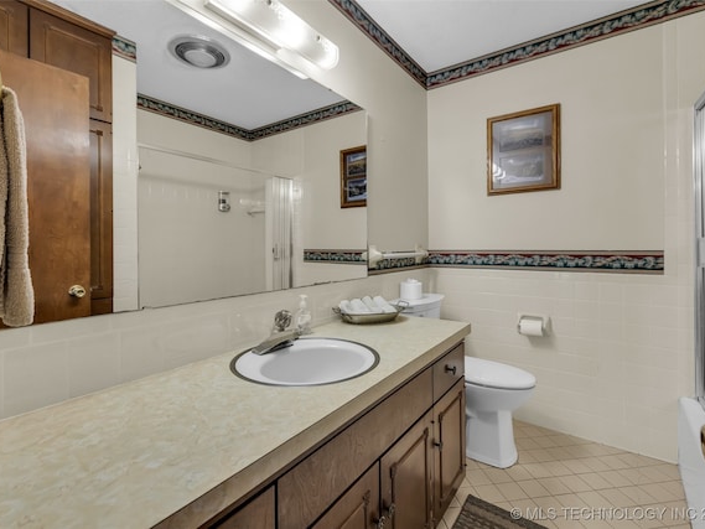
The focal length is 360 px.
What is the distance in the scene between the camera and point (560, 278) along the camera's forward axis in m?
2.20

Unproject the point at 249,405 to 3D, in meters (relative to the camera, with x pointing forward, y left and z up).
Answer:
(0.80, 0.23, -0.32)

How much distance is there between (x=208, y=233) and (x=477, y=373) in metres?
1.53

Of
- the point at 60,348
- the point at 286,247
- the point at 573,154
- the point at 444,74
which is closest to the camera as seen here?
the point at 60,348

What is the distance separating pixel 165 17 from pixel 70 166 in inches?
21.4

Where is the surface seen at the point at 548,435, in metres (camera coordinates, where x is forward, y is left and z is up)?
(2.22, -1.19, -1.04)

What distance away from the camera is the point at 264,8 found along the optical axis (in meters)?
1.26

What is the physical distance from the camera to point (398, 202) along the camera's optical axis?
2277 millimetres

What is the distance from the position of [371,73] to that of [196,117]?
125cm

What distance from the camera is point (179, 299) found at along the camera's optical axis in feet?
3.51

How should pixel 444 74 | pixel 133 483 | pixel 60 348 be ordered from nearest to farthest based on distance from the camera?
pixel 133 483
pixel 60 348
pixel 444 74

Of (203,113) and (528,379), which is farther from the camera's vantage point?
(528,379)

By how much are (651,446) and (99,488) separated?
8.45 feet

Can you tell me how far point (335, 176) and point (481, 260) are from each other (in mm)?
1266

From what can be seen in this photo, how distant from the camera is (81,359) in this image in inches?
33.5

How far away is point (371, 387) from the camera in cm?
91

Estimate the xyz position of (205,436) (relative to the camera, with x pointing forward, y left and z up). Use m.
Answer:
(0.67, 0.28, -0.32)

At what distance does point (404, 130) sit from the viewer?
7.72 ft

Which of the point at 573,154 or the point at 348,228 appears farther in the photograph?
the point at 573,154

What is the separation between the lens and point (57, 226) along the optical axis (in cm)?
80

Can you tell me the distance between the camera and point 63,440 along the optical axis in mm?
651

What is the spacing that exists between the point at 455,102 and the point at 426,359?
202 centimetres
